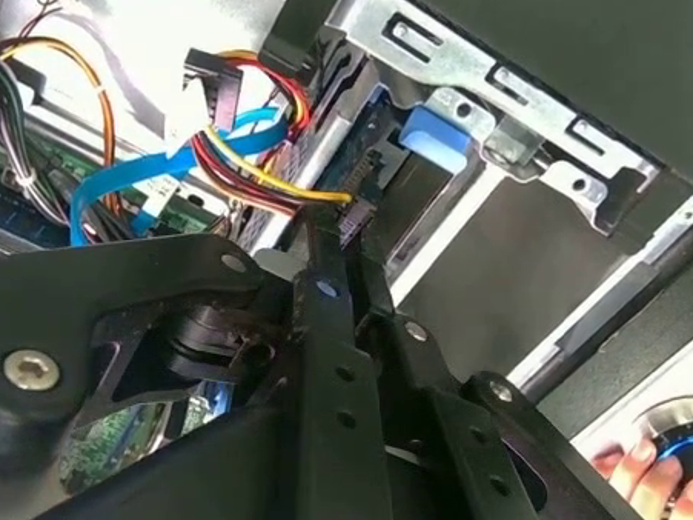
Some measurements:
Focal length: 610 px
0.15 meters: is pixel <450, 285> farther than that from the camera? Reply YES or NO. YES
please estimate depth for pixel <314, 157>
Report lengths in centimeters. 16.3 centimeters
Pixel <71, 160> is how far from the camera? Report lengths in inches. 12.1 inches
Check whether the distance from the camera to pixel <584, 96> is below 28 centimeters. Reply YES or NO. YES
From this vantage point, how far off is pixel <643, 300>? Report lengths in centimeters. 15.9 centimeters
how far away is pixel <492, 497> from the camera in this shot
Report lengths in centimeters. 8.1 centimeters
